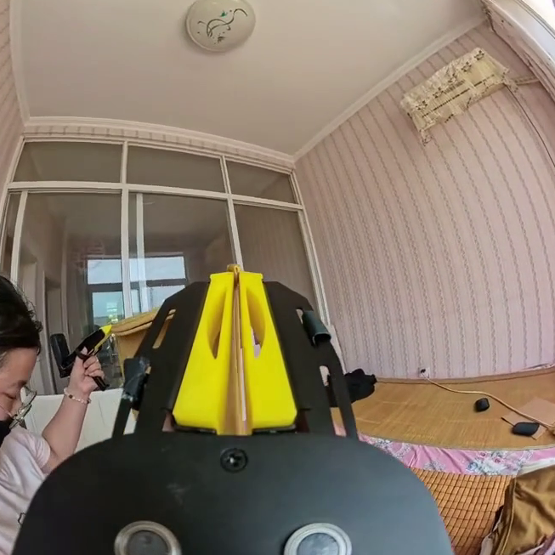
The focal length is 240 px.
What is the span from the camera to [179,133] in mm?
2015

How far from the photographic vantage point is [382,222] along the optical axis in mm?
2107

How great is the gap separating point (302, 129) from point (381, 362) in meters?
2.529

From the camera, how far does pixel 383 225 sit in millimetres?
2098

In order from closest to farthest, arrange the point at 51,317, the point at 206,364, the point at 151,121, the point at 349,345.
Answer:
the point at 206,364
the point at 51,317
the point at 151,121
the point at 349,345

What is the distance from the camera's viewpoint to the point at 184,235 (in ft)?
6.838

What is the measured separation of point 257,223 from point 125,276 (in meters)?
1.446

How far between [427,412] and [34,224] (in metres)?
3.214

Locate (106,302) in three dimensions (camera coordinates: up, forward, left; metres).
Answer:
(-0.214, 1.581, 1.350)

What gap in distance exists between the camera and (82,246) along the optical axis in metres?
1.510

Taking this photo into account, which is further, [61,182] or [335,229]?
[335,229]

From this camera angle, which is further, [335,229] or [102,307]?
[335,229]

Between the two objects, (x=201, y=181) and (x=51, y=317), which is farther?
(x=201, y=181)

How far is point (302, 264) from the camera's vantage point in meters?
2.752

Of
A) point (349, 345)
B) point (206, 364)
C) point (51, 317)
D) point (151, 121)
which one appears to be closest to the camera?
point (206, 364)

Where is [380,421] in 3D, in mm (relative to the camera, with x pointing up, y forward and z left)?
(-922, 1362, -708)

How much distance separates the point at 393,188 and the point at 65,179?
9.546 ft

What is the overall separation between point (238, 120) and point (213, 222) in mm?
1091

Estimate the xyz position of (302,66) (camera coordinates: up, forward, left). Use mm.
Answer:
(1731, 1547, -293)

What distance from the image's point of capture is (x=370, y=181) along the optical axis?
215.0cm

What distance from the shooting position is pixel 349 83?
69.85 inches

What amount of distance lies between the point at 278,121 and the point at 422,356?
261.6cm

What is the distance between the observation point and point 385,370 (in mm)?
2100
